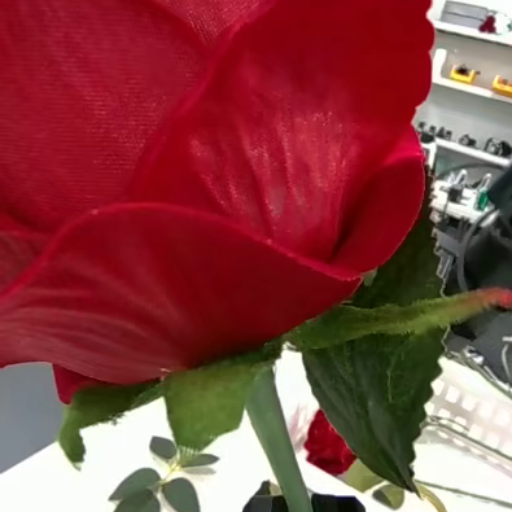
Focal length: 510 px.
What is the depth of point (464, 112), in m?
5.382
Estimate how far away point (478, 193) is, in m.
2.895
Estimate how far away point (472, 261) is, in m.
0.470
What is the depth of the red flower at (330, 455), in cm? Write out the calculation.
Real size: about 6.4 cm
Edges: (310, 428), (342, 472)
Size in pixels = sqrt((342 - 310)^2 + (472 - 428)^2) = 54 px
Distance from the camera = focal length * real size / size in pixels = 510 * 6.4 / 54 = 60.4 cm
